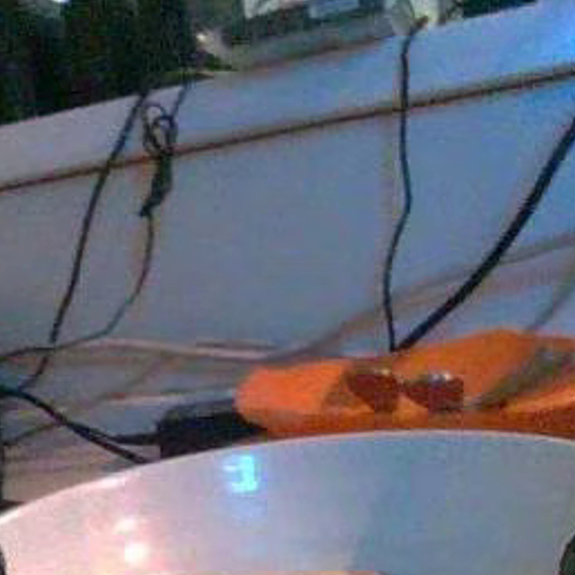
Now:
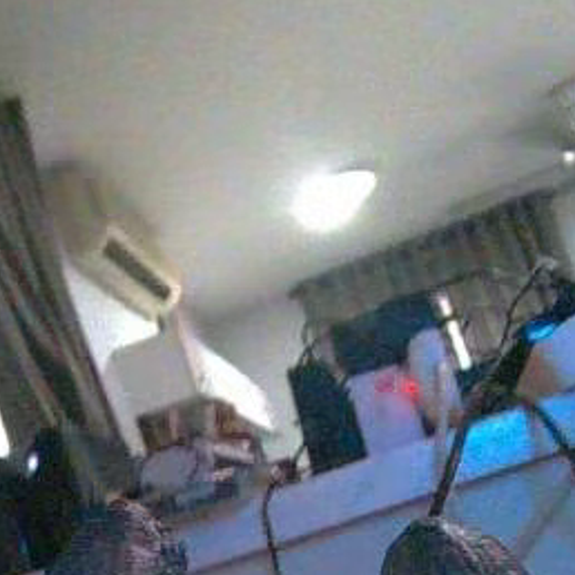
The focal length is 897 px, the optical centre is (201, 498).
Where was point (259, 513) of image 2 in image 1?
[397, 58]
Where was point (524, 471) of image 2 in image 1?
out of view
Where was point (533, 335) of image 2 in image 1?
out of view
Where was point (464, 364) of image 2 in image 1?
out of view
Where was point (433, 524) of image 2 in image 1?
on the gripper
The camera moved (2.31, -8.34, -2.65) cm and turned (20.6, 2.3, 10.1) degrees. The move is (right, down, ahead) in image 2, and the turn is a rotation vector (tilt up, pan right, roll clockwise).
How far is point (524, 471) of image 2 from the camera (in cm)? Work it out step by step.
In image 1: out of view, so can't triangulate
Estimated depth ~ 57.6 cm
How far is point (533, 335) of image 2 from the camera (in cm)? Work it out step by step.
In image 1: out of view, so can't triangulate
Estimated depth ~ 57.6 cm
